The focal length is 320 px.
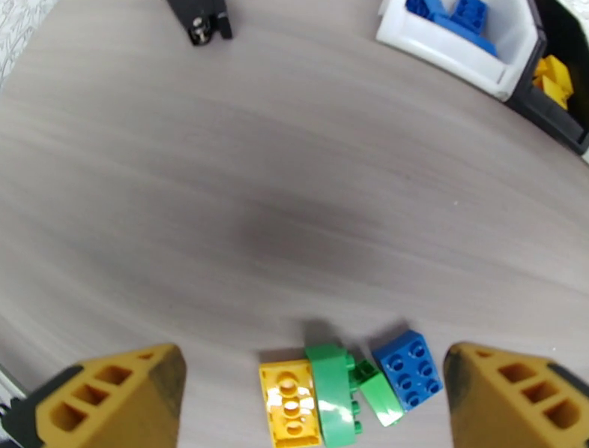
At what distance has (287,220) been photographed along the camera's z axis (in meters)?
0.195

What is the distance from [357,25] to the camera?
0.219 meters

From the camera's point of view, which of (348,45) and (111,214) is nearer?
(111,214)

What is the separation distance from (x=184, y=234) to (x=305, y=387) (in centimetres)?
12.0

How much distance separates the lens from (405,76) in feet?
0.709

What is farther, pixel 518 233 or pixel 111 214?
pixel 518 233

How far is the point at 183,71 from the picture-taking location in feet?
0.657

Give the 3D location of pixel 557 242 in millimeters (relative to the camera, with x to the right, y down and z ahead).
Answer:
(250, 20, 214)

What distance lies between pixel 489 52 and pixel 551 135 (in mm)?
107

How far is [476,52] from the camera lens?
0.177 metres

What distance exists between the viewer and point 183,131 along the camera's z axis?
195 millimetres

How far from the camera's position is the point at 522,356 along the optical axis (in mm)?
66

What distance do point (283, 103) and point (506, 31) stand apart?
8.27 inches

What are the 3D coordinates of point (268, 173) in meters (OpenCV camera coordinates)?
(-0.016, -0.032, 0.197)

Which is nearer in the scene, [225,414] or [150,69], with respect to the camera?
[225,414]

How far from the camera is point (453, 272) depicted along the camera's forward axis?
20.1 centimetres

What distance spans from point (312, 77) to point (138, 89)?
131 mm

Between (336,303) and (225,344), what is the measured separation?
75mm

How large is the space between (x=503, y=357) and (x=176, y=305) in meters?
0.177

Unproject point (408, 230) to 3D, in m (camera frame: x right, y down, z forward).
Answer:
(0.077, 0.004, 0.201)

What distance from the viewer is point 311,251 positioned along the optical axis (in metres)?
0.194
